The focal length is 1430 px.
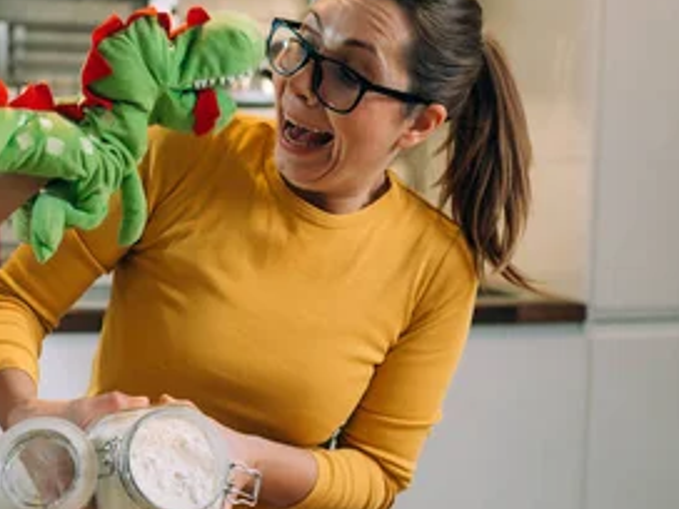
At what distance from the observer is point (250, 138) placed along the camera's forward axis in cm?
158

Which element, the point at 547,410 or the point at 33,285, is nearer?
the point at 33,285

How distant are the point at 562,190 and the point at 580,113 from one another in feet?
0.50

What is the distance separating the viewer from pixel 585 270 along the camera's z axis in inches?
103

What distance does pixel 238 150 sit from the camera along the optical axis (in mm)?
1560

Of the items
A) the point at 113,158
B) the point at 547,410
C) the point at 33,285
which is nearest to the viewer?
the point at 113,158

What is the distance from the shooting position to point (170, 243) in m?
1.50

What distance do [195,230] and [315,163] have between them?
16cm

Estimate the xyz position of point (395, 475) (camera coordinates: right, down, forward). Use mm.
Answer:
(62, 243, 1563)

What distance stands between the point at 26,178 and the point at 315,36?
46cm

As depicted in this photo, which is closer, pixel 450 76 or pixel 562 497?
pixel 450 76

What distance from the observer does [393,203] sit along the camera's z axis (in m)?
1.58

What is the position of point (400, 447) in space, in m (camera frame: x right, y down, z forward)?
(0.07, 0.21, 1.57)

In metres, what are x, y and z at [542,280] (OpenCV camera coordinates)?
(0.39, 0.05, 2.78)

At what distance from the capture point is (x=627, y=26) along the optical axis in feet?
8.56

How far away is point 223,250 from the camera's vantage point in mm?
1501

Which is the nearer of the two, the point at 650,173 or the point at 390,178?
the point at 390,178

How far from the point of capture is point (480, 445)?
2561 millimetres

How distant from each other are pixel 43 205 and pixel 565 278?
176cm

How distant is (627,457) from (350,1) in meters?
1.47

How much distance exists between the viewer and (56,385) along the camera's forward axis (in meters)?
2.31

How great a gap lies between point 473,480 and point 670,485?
1.31 ft

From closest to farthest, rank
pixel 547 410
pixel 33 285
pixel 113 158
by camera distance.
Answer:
pixel 113 158, pixel 33 285, pixel 547 410
